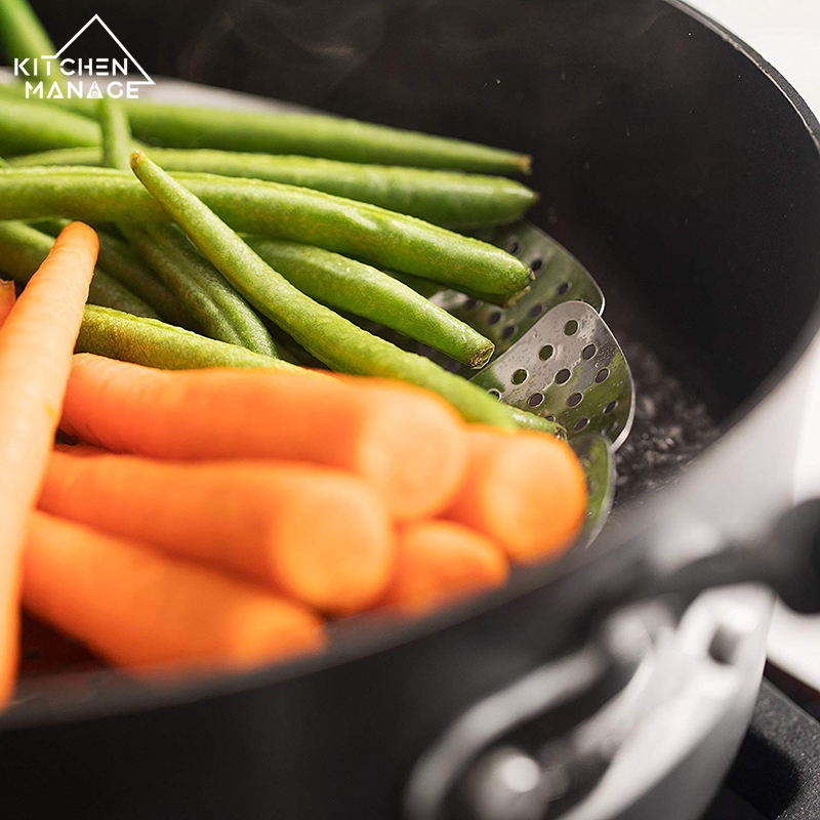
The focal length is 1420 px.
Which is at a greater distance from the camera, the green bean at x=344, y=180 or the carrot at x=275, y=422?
green bean
